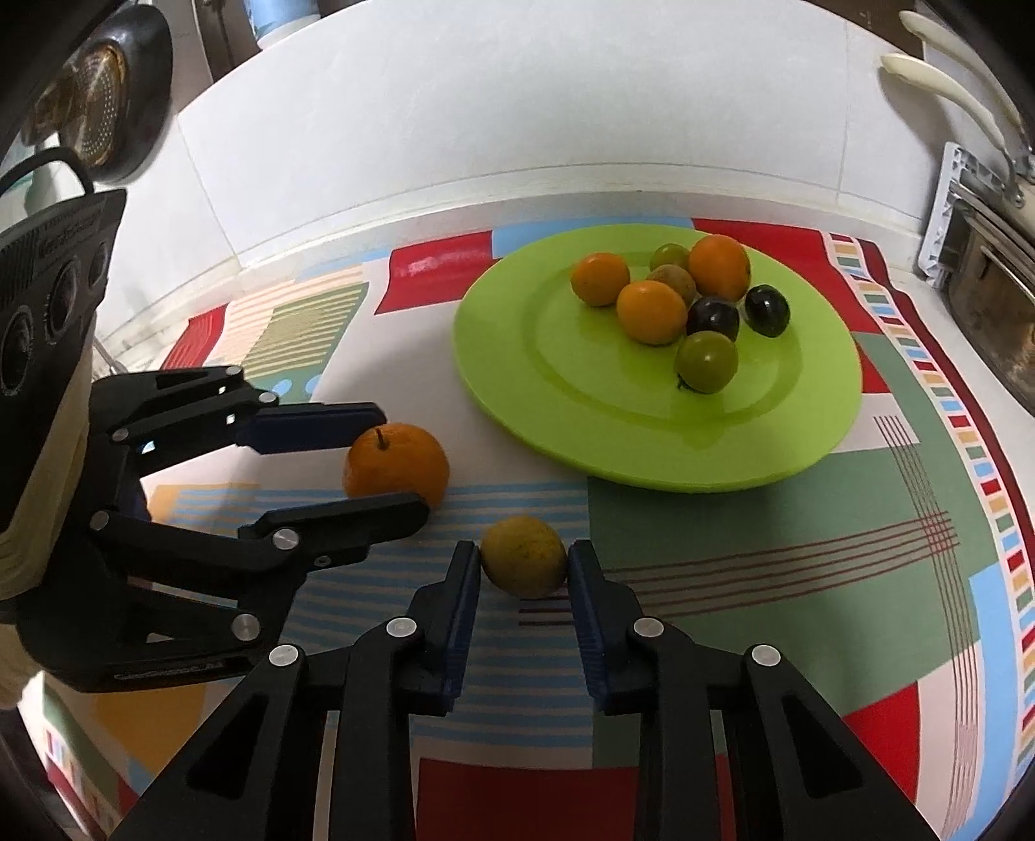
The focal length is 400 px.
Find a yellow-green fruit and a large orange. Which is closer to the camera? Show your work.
Yellow-green fruit: at (522, 553), depth ≈ 10.8 cm
Large orange: at (393, 457), depth ≈ 12.8 cm
Depths: 10.8 < 12.8
Closer to the camera: yellow-green fruit
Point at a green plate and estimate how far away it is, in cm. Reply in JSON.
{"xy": [548, 363], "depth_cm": 18.9}
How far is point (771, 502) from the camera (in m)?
0.13
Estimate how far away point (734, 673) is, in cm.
6.3
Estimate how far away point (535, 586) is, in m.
0.11
